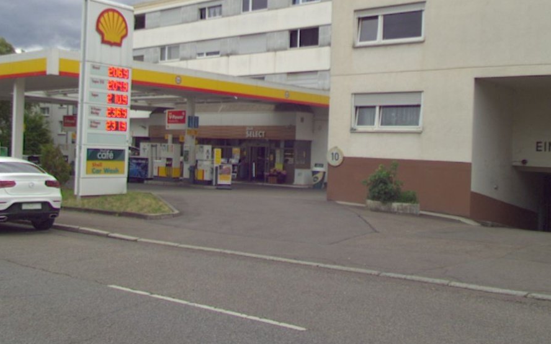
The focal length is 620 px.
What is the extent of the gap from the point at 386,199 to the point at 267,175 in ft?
66.2

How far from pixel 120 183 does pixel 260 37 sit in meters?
22.9

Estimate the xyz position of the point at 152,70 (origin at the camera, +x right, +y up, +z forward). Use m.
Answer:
(-5.04, 4.03, 25.02)

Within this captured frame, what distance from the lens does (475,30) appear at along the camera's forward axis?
702 inches

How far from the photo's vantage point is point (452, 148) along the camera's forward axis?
721 inches

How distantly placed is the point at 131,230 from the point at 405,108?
32.2 feet

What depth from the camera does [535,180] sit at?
23252mm

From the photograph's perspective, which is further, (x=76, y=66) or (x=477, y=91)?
(x=76, y=66)

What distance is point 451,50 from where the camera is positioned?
18.3 meters

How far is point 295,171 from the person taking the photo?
36122mm

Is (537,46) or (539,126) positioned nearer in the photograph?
(537,46)

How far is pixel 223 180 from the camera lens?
2966cm

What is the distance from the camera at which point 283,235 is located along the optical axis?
12869mm

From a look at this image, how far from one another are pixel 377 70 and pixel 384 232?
796 cm

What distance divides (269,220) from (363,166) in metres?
5.94

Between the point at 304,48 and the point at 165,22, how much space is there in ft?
42.7

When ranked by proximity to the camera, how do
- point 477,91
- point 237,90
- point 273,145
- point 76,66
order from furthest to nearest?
point 273,145 → point 237,90 → point 76,66 → point 477,91

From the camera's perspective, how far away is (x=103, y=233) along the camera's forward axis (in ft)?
43.5

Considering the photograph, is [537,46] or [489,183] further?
[489,183]

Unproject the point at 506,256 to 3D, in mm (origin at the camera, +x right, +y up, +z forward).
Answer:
(3645, -1298, 10043)

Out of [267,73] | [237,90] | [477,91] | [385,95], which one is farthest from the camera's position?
[267,73]

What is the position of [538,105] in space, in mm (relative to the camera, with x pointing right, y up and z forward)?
(8559, 2130, 20468)

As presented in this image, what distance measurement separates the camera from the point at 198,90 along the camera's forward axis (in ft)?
88.8
